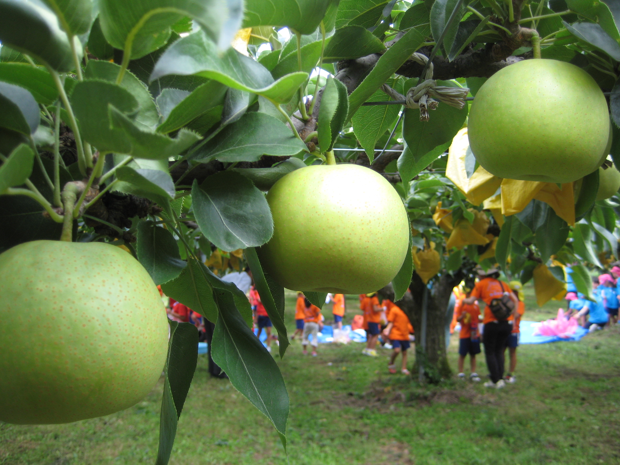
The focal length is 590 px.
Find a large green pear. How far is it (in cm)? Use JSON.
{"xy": [335, 230], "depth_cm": 38.3}
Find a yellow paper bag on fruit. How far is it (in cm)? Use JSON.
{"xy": [460, 174], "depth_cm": 68.8}
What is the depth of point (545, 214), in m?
0.749
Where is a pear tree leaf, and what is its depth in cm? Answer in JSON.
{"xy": [225, 68], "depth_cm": 34.5}
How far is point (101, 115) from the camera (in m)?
0.317
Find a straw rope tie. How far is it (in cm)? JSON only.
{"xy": [428, 92], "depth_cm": 49.9}
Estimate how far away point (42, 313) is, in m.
0.321
